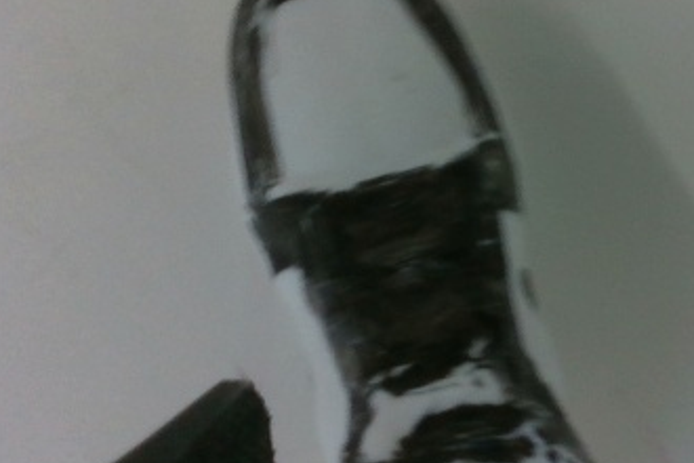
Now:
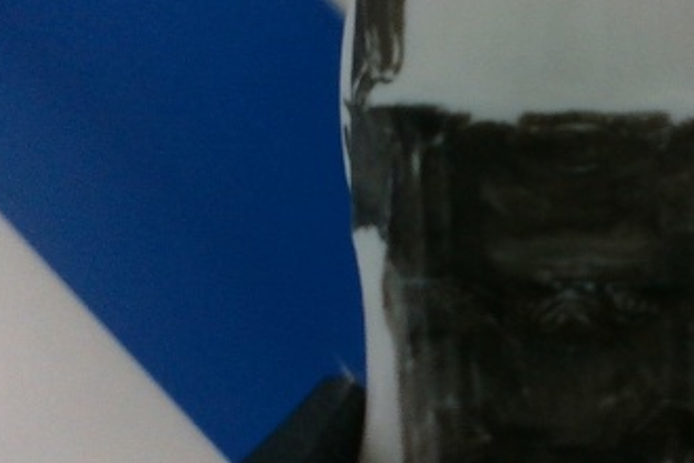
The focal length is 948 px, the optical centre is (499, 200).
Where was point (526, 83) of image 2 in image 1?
moved
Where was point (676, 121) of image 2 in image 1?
moved
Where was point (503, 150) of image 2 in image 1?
moved
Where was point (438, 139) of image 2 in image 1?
moved
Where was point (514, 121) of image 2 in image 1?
moved
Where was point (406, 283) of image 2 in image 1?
on the gripper
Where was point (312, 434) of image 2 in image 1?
on the gripper
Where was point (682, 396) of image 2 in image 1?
on the gripper
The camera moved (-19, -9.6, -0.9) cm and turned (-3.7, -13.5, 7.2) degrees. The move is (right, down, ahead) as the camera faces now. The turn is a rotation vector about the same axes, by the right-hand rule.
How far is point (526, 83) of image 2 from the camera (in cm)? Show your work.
In image 1: it moved, so can't triangulate
Depth ≈ 8.5 cm
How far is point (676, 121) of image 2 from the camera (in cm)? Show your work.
In image 1: it moved, so can't triangulate
Depth ≈ 8.6 cm
